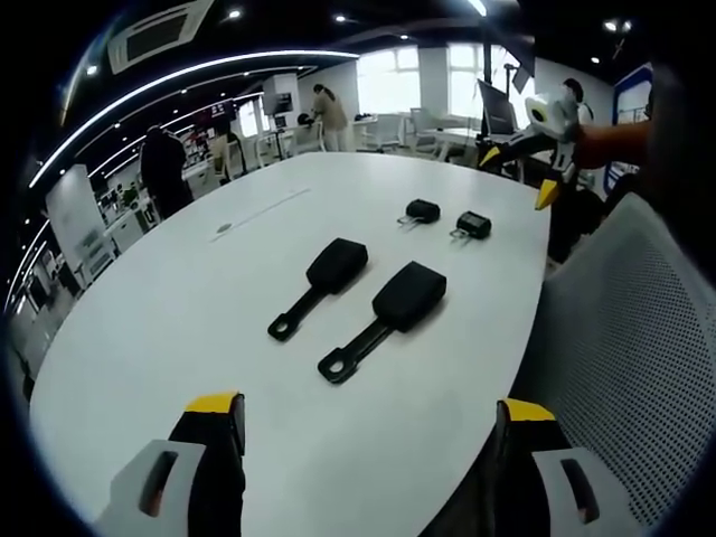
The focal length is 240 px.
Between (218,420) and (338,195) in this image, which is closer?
(218,420)

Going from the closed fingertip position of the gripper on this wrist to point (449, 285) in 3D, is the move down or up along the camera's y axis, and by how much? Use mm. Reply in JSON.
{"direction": "up", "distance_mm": 60}

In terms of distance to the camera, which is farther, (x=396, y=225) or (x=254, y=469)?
(x=396, y=225)

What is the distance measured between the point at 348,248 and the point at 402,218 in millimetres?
156

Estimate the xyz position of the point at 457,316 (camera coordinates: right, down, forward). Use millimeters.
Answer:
(95, 32, 249)

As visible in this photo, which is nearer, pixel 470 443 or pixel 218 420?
pixel 218 420

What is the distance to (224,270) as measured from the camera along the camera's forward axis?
0.34m

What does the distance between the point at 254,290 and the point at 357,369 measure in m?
0.19

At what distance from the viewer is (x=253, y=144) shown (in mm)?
2122

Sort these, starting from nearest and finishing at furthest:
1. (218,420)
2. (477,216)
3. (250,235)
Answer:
(218,420) < (477,216) < (250,235)

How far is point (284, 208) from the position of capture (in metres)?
0.49

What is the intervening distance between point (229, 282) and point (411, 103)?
431.6cm

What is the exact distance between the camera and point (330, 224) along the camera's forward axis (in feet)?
1.35

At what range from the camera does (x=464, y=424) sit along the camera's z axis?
165 millimetres

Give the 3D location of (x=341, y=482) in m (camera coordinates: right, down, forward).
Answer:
(-0.023, 0.152, 0.138)

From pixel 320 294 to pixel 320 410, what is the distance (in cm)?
13.7

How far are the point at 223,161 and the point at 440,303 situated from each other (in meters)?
2.49

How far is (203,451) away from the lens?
5.1cm

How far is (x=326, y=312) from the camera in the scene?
10.46 inches

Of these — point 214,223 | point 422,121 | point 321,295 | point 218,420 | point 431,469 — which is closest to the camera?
point 218,420

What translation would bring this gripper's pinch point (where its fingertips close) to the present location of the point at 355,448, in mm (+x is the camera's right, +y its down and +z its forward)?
(-16, 72, 44)

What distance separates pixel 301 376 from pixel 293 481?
10.2 cm

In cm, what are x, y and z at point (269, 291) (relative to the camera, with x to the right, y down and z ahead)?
(-13.6, 0.6, 29.8)

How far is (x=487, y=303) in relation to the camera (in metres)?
0.26

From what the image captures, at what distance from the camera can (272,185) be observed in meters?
0.65

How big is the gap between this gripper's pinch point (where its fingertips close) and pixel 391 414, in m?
0.08

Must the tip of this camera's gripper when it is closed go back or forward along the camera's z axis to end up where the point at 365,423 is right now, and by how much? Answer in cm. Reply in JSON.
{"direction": "forward", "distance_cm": 6.0}
